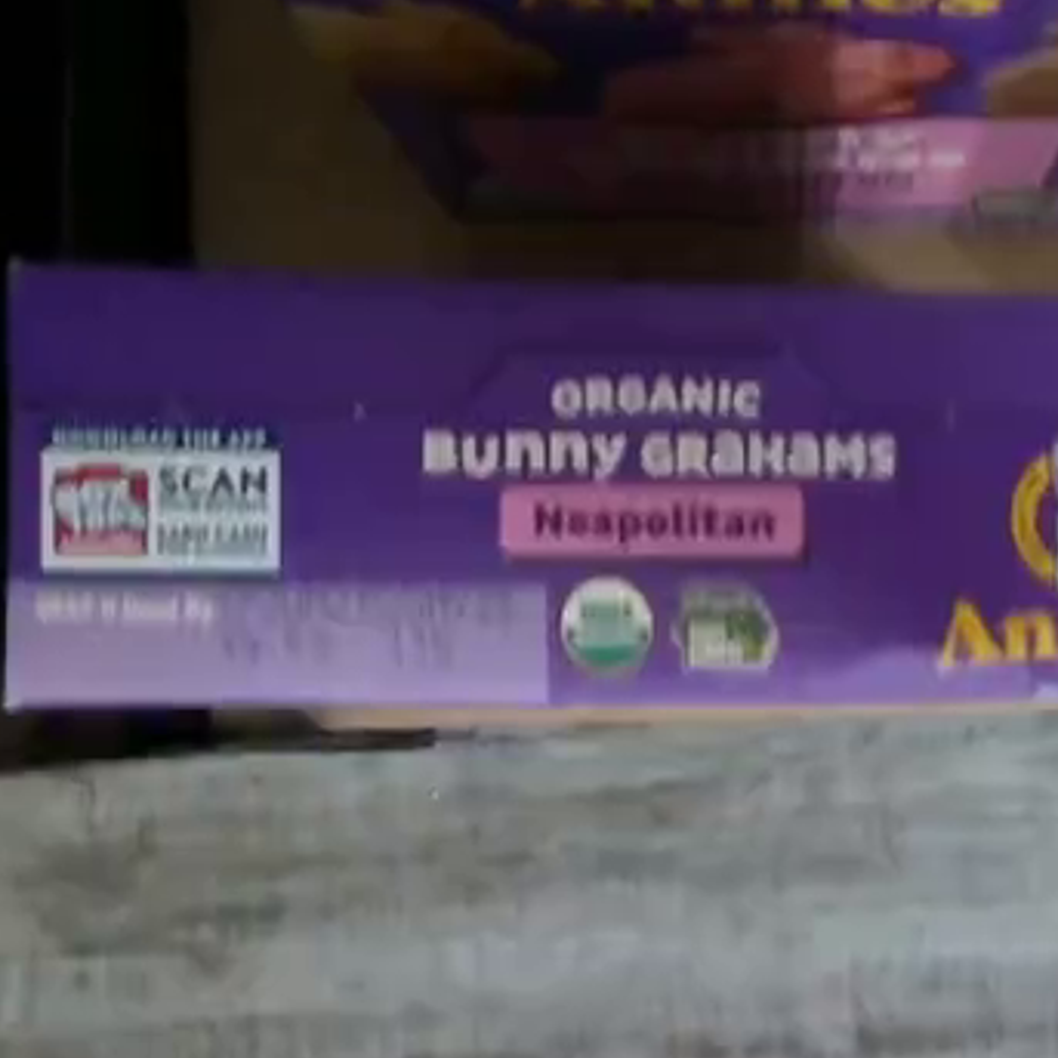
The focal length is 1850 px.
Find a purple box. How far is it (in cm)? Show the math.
Pixel: (473, 498)
Endpoints: (656, 707), (661, 287)
Apparent span = √((661 - 656)² + (707 - 287)²) = 420 px
Actual span ≈ 4.4 cm
Distance = focal length · actual span / apparent span = 1850 · 4.4 / 420 = 19.4 cm
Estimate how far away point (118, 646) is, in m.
0.196
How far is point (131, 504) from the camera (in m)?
0.195
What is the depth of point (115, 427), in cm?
19.5
